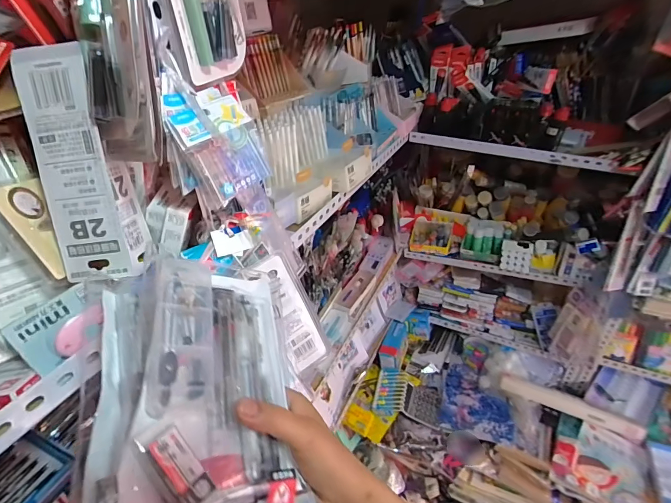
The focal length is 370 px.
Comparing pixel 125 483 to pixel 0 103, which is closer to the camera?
pixel 125 483

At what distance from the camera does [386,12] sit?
103.7 cm

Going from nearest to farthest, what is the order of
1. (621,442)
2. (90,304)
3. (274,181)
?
(90,304) < (274,181) < (621,442)

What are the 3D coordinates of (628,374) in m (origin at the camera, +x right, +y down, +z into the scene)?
(0.940, 0.393, 1.179)

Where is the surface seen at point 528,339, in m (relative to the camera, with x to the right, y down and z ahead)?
(0.691, 0.315, 1.316)

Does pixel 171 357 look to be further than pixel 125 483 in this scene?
Yes

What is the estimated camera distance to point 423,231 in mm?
1268

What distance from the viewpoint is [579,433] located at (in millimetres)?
1145

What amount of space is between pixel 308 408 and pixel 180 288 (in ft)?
0.50

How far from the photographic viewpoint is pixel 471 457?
1.14 m

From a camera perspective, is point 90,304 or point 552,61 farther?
point 552,61

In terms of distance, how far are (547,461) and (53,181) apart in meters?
1.33

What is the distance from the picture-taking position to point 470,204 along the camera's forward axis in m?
1.19

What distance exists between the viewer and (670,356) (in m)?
1.09

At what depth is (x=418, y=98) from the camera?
1.05 m

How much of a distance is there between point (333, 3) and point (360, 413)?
126.3 cm

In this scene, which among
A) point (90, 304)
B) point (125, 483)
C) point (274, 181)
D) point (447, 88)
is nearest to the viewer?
point (125, 483)

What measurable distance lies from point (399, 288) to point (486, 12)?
94.6cm

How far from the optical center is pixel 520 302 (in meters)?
1.29

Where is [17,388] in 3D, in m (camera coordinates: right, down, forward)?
(-0.252, 0.109, 0.292)

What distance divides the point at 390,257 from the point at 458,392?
51.9 centimetres

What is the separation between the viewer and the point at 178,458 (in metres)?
0.24

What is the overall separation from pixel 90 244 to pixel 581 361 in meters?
1.36
